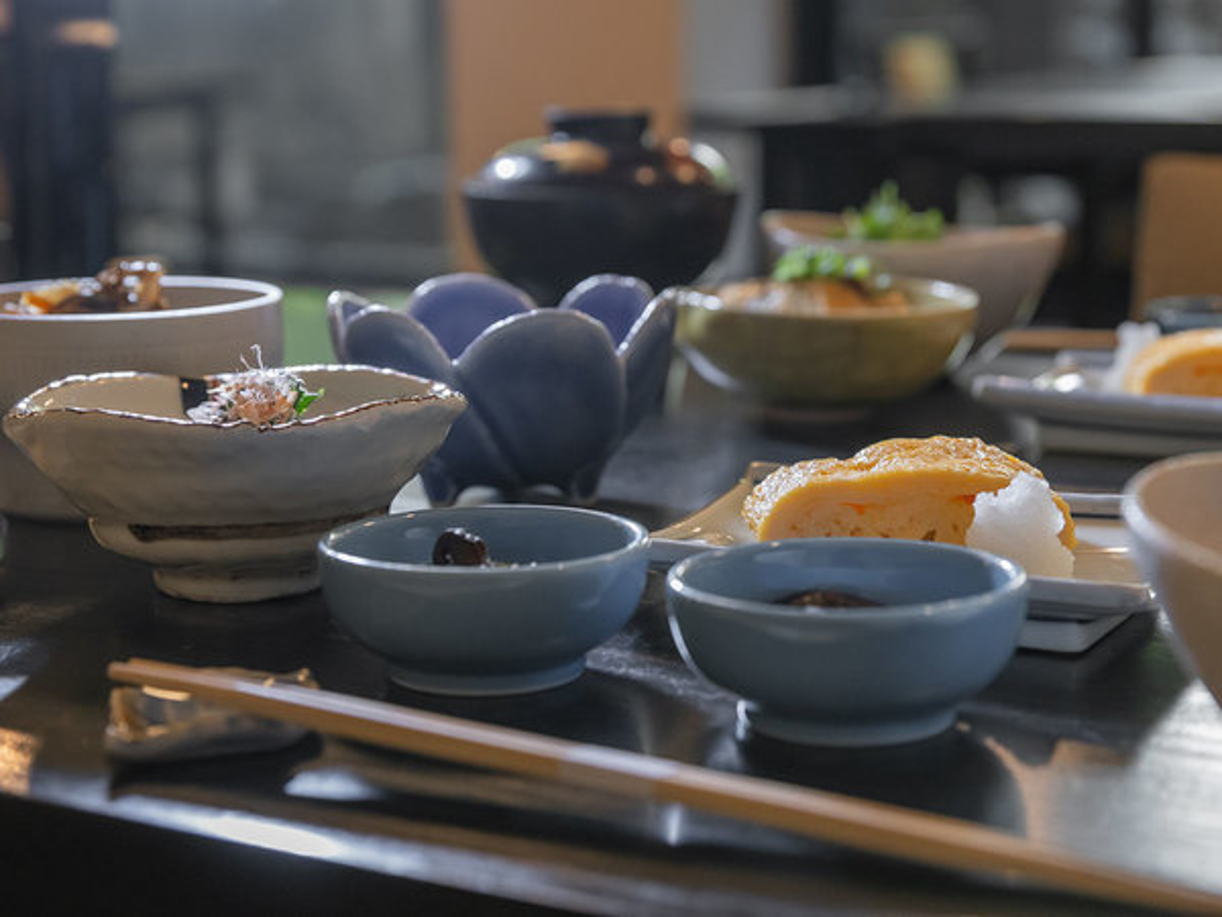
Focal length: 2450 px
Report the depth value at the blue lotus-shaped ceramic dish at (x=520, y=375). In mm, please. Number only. 700
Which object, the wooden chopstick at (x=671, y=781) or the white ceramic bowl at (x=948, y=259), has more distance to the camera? white ceramic bowl
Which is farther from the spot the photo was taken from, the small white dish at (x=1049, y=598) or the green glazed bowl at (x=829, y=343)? green glazed bowl
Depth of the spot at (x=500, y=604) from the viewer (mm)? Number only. 542
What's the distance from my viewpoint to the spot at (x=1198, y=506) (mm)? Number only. 551
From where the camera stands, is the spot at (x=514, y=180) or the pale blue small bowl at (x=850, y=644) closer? pale blue small bowl at (x=850, y=644)
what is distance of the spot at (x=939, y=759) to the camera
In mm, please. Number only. 525
